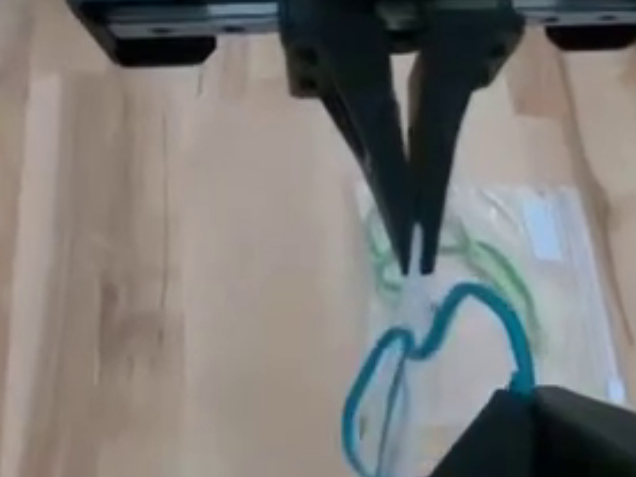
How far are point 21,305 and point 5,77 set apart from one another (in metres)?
0.15

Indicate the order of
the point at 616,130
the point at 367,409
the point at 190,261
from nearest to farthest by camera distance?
the point at 367,409, the point at 190,261, the point at 616,130

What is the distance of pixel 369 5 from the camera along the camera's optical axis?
0.22 metres

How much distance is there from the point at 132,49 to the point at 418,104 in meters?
0.09

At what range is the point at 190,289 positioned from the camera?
44.0 centimetres

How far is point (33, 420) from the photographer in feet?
1.32

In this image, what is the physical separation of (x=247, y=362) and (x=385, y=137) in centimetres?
22.7

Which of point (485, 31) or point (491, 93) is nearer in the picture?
point (485, 31)

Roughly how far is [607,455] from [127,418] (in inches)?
14.35

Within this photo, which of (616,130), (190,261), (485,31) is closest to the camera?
(485,31)

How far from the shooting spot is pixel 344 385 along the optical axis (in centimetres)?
41.9

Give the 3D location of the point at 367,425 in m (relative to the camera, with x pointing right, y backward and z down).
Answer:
(0.028, -0.409, 0.103)

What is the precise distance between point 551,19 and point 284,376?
250 millimetres

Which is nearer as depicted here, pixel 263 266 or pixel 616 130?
pixel 263 266

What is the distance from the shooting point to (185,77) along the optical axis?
50.8cm

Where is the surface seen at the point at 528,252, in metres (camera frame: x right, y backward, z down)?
(0.136, -0.466, 0.009)

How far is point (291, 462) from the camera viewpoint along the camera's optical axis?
1.306 ft

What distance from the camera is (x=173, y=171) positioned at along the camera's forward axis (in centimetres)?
47.5

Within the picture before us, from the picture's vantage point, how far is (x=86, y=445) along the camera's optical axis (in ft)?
1.30

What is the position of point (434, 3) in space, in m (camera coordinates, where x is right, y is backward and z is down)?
(0.036, -0.228, -0.071)

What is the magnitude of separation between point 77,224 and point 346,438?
19.5 cm

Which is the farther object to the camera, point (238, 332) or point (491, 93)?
point (491, 93)

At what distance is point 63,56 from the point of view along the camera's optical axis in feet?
1.67
